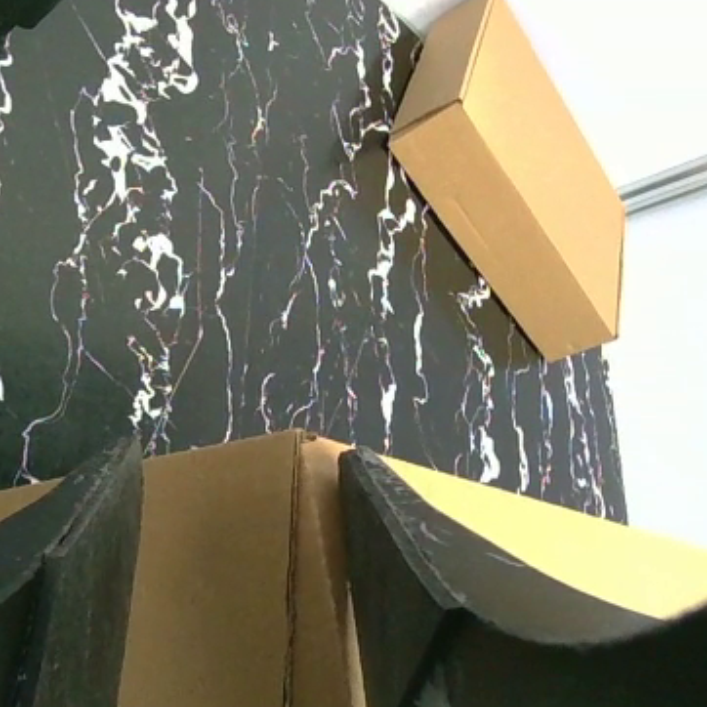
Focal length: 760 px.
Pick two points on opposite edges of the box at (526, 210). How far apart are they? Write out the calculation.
True span ≈ 29.6 cm
Endpoints: (426, 38), (604, 343)
Span in pixels = √((604 - 426)² + (343 - 38)²) = 353 px
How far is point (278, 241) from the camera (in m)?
0.45
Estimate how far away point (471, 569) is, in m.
0.09
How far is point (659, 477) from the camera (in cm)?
77.3
